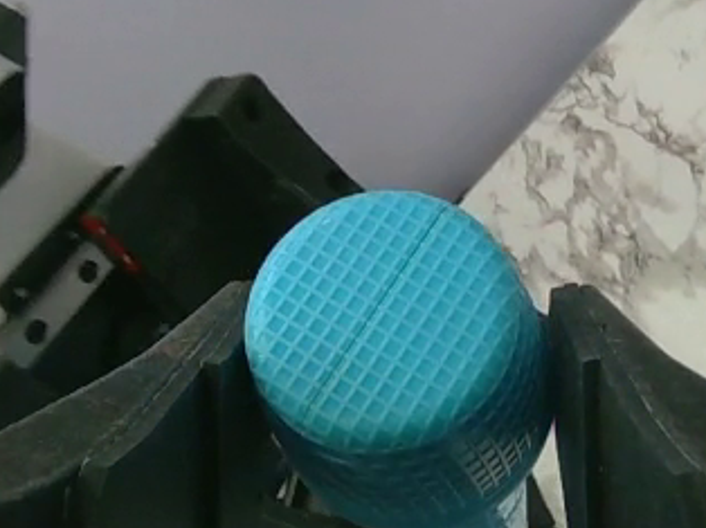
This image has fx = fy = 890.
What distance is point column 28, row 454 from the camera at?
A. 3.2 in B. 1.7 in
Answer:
A
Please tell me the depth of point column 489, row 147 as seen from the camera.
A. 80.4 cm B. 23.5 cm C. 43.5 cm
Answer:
A
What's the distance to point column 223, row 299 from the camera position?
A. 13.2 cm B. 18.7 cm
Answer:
A
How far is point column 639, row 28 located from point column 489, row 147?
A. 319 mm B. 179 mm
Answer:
B
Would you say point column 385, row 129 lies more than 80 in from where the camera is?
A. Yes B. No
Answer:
B
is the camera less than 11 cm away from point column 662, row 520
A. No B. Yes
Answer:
B
